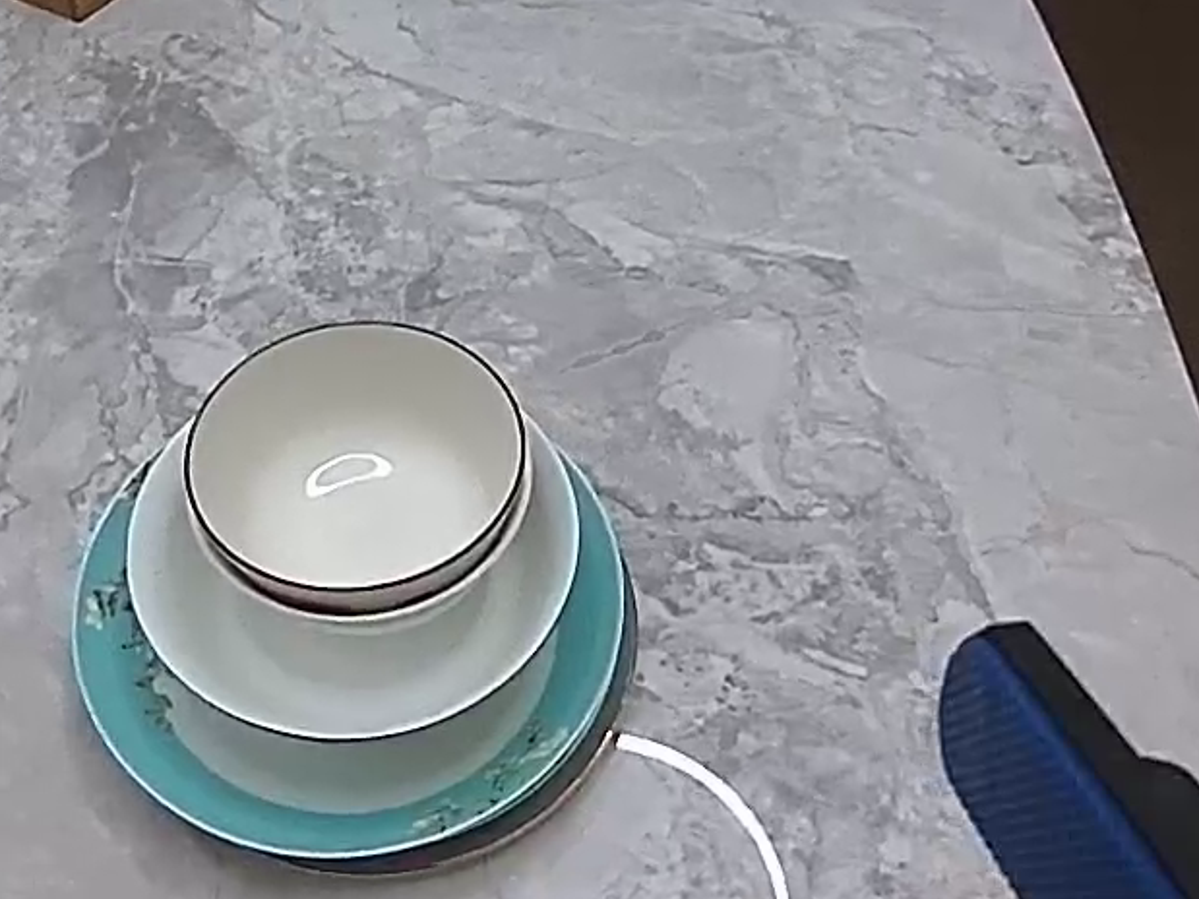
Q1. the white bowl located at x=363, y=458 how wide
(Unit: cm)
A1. Something like 12.0cm.

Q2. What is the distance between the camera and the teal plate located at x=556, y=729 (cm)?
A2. 41.1cm.

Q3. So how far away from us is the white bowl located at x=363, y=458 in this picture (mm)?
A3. Around 426mm.

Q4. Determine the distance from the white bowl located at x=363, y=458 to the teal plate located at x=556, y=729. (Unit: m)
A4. Close to 0.121m.

